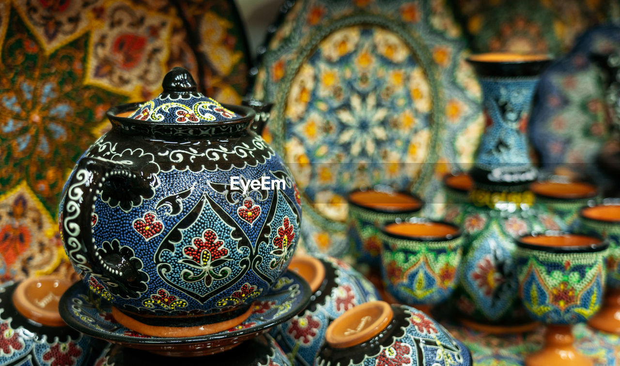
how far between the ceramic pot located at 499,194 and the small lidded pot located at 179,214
37.2 cm
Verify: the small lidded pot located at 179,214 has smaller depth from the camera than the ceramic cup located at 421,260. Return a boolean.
true
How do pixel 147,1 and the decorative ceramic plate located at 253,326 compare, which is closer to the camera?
the decorative ceramic plate located at 253,326
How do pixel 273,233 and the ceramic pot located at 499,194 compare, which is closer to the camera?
pixel 273,233
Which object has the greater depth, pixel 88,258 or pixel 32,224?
pixel 32,224
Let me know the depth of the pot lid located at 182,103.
62.8 cm
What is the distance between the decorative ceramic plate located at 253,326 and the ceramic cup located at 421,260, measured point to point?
20.0 cm
